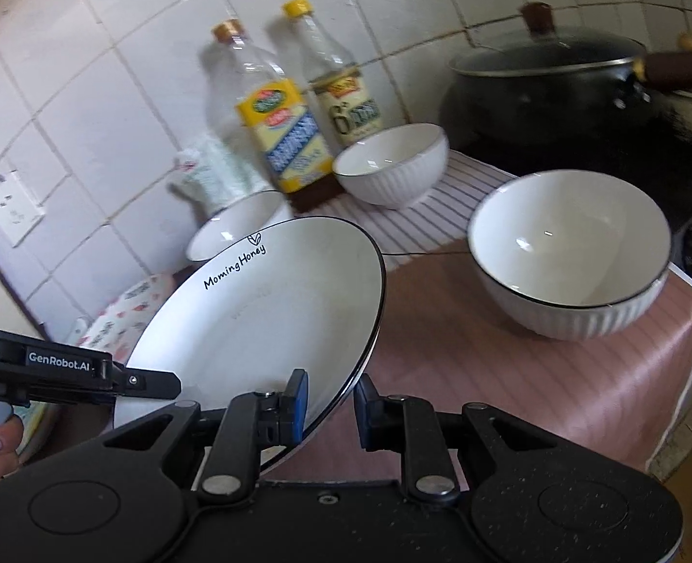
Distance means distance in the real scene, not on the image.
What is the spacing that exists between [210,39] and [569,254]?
0.458 meters

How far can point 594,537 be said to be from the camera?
1.38 inches

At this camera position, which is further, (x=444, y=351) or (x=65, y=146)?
(x=65, y=146)

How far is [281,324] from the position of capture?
20.8cm

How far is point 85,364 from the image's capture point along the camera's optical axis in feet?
0.497

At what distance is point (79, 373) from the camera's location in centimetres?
14.7

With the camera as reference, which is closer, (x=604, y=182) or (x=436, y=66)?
(x=604, y=182)

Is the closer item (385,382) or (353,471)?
(353,471)

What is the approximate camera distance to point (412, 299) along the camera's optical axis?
26.2 centimetres

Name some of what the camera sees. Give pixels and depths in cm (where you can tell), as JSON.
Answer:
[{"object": "black lidded pot", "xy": [551, 75], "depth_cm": 24.7}, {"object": "wall socket", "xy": [15, 211]}]

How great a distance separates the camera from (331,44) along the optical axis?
367 millimetres

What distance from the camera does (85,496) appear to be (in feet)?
0.135

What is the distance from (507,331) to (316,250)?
13.0cm

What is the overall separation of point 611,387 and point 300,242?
210 millimetres

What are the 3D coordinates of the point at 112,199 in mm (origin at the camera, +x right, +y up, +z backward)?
(-330, 122, -428)

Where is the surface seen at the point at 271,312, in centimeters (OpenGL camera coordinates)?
(-4.6, -1.9, -22.0)

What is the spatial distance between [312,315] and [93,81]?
1.455ft

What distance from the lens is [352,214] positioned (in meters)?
0.397
